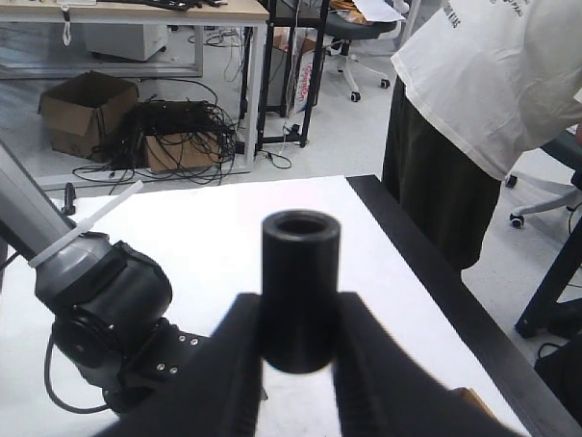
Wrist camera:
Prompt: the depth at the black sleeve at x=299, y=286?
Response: 0.10 meters

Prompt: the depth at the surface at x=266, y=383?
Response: 0.58 meters

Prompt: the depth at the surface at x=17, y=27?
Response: 3.20 meters

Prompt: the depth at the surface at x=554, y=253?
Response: 2.02 meters

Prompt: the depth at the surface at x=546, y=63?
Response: 0.78 meters

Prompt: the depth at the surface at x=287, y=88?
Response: 2.58 meters

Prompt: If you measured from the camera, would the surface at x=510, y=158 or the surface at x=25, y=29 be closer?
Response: the surface at x=510, y=158

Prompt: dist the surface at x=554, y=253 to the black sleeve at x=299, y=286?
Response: 2.23 meters

